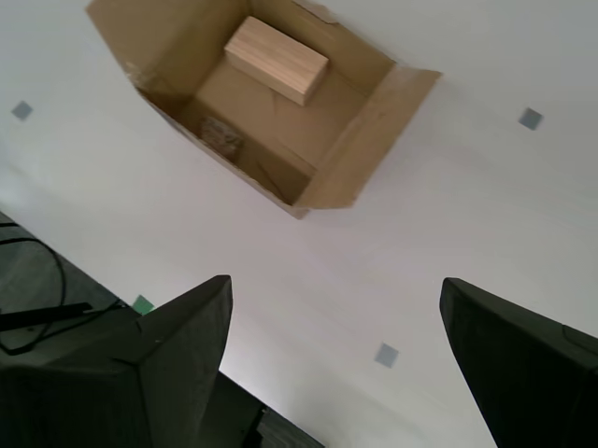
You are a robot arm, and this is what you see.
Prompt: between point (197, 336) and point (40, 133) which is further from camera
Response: point (40, 133)

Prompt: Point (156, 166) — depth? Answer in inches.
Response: 20.1

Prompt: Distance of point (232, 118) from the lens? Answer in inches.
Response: 20.1

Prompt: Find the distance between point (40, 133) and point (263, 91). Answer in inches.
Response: 13.1

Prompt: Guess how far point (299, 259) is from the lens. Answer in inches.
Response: 19.1

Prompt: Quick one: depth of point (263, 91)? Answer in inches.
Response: 20.2

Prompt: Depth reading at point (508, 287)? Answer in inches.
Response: 18.6

